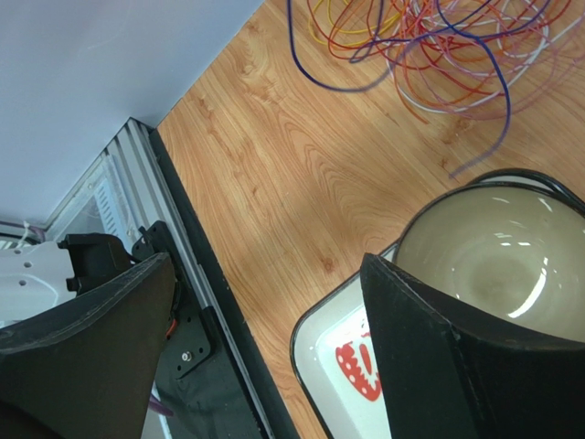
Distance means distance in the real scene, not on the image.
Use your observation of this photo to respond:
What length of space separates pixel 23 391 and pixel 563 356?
0.07 metres

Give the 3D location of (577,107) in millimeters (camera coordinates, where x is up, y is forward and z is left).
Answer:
(85, 310, -216)

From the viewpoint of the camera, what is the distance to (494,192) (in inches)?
10.58

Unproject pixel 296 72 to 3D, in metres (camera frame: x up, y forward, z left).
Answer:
(0.174, 0.465, -0.004)

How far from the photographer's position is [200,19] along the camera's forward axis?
546 millimetres

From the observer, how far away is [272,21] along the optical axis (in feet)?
1.65

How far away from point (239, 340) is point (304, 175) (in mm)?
196

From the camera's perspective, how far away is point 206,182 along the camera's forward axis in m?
0.51

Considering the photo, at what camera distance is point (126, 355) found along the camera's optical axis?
3.92 inches

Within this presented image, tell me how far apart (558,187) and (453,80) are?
13.1 centimetres

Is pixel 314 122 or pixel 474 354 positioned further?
pixel 314 122

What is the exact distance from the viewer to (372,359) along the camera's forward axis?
34.9 cm

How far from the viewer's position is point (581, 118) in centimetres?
30.8

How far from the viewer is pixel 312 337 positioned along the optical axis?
14.93 inches

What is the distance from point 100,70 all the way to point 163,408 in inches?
18.29

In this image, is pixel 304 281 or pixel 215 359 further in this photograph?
pixel 215 359

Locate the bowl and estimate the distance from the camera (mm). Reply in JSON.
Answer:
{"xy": [515, 265], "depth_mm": 297}

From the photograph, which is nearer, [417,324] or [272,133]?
[417,324]
